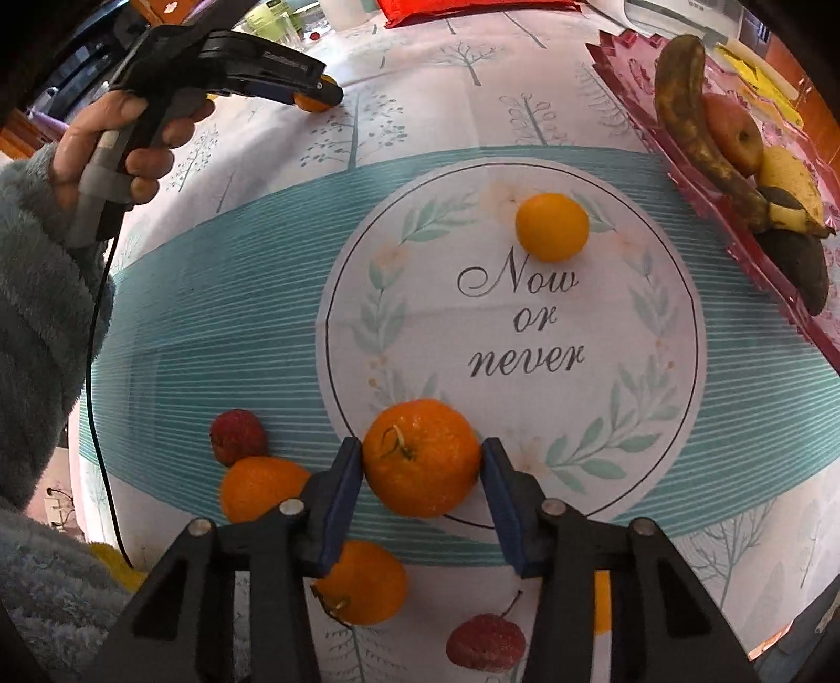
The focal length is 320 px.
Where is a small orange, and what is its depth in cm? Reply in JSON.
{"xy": [421, 454], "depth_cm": 10.2}
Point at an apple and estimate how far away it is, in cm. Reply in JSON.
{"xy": [237, 435], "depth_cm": 13.4}
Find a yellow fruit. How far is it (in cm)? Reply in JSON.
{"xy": [552, 226], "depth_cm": 12.0}
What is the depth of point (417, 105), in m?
0.190
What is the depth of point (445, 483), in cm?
10.3
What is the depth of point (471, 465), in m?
0.109
